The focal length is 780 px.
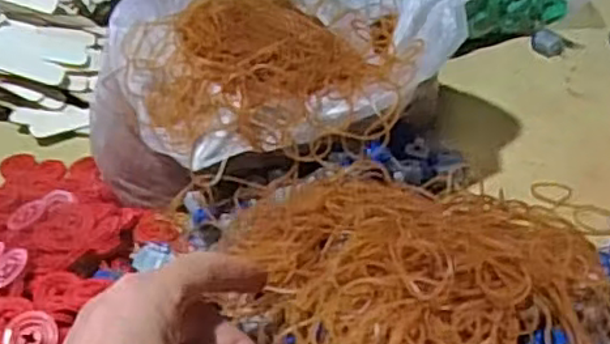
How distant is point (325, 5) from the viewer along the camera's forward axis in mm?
607

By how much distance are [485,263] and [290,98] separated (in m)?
0.194

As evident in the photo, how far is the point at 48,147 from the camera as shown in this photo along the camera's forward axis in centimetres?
70.5

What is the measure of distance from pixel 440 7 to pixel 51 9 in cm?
47.5

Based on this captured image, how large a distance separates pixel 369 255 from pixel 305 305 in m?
0.042

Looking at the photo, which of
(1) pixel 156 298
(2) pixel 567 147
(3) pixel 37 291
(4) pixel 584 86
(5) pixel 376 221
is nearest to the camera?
(1) pixel 156 298

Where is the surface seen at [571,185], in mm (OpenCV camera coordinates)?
(194, 9, 582)

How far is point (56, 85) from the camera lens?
738 mm

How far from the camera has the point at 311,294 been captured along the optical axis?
1.332 ft

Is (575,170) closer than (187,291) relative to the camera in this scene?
No

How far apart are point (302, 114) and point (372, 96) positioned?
0.048 m

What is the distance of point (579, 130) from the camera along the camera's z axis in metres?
0.631

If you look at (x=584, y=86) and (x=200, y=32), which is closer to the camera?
(x=200, y=32)

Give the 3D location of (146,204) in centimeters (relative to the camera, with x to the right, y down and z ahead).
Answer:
(-12.1, 2.5, 59.4)

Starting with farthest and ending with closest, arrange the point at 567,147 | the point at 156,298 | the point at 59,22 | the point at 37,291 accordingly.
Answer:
the point at 59,22
the point at 567,147
the point at 37,291
the point at 156,298

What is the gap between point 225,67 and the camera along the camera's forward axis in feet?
1.752

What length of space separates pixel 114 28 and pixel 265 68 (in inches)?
5.92

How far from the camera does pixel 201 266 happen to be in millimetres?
349

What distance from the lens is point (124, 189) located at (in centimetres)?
60.8

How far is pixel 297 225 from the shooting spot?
44.6 centimetres

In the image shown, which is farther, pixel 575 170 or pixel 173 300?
pixel 575 170

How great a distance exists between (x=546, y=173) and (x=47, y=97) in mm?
459

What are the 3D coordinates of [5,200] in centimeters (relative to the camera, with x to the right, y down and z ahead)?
(-24.4, 2.3, 62.7)
